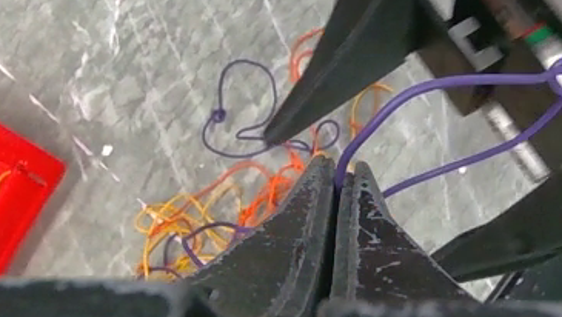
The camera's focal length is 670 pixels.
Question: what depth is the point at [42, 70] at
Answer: 45.7 cm

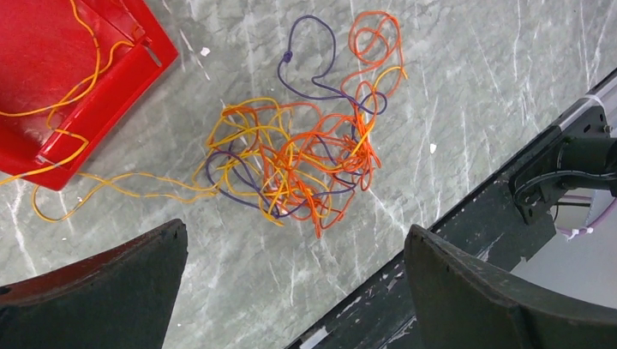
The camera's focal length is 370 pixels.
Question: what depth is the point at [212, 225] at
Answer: 30.1 cm

